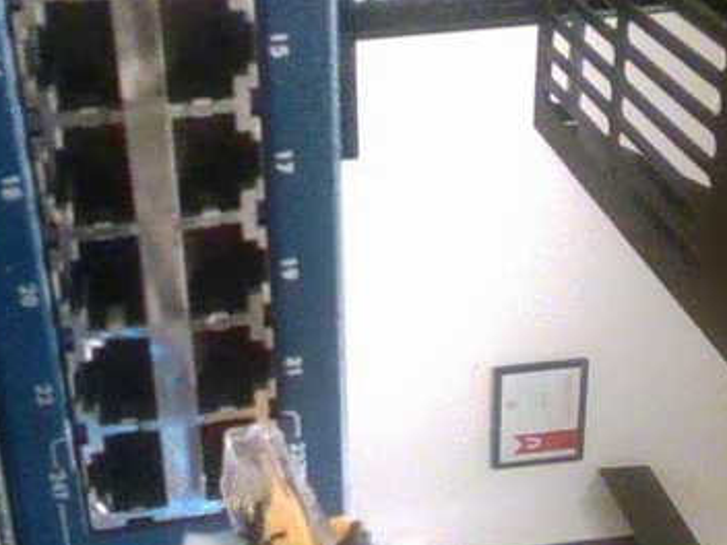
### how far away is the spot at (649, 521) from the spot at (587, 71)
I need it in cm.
546.4 cm

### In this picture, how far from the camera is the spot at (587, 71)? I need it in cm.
56.0 cm

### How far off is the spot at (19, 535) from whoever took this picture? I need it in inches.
6.4 in

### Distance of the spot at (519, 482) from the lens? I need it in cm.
570.8 cm

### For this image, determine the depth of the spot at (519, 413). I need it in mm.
5538 mm

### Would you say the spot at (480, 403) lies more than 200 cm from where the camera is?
yes

